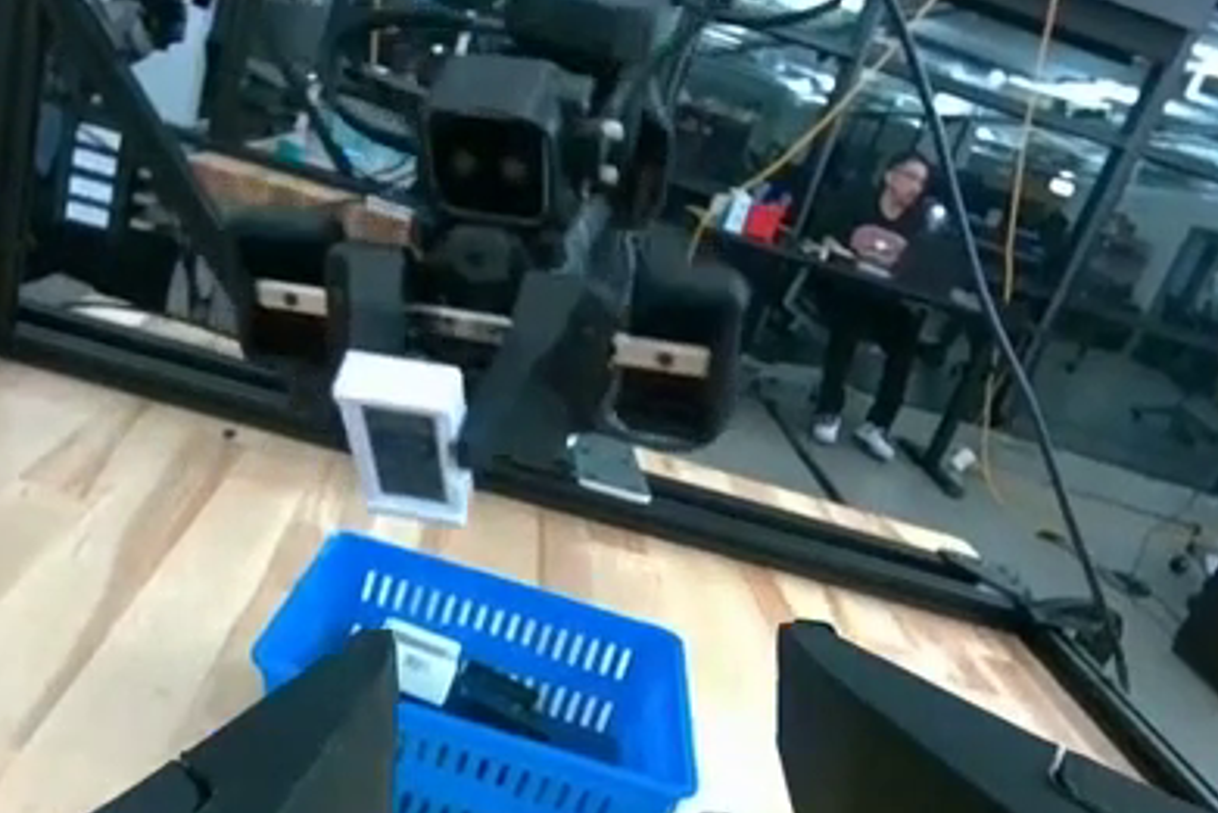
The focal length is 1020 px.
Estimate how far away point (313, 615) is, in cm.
37.9
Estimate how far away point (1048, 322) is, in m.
4.565
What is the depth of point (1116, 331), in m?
4.534
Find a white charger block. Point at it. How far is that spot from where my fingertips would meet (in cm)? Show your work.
Where the fingertips would meet: pixel (611, 681), depth ≈ 10.9 cm
White charger block: pixel (403, 403), depth ≈ 28.3 cm
Forward = object depth - fingertip depth = 28.3 - 10.9 = 17.4 cm
Right of the fingertips ≈ -4.1 cm
Down from the fingertips ≈ -4.8 cm
Distance = √(forward² + right² + down²) = √(17.4² + (-4.1)² + (-4.8)²) = 18.5 cm
